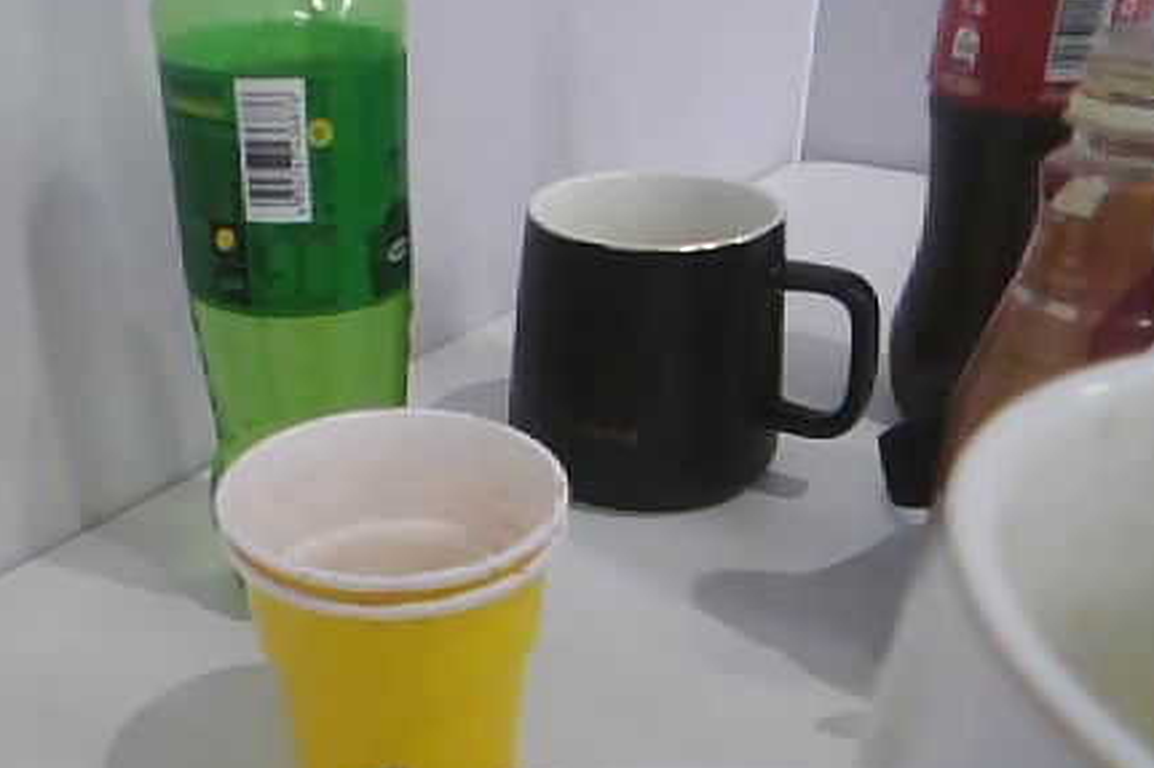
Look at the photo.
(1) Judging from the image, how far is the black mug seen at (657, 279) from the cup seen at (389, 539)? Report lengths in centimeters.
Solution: Looks like 13.7 cm.
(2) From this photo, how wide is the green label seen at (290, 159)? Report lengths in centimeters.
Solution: Around 5.7 cm, I'd say.
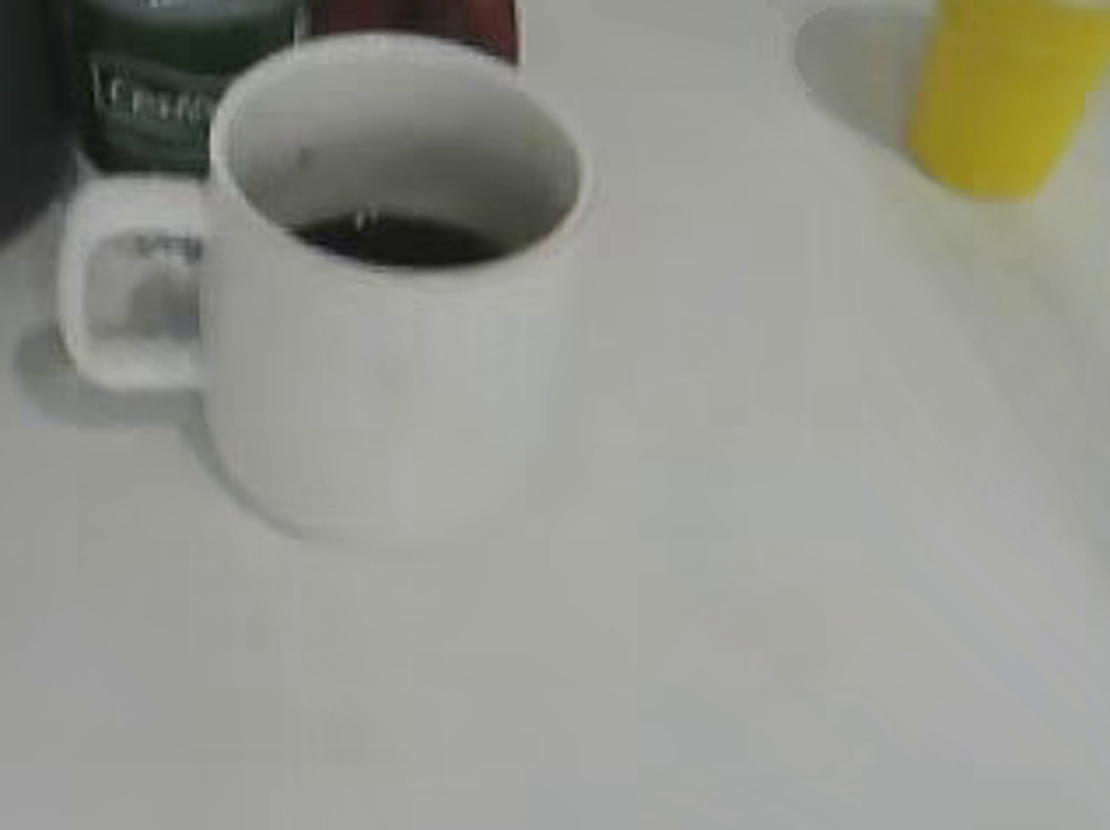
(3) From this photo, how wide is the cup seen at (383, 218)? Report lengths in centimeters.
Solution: Around 10.6 cm, I'd say.
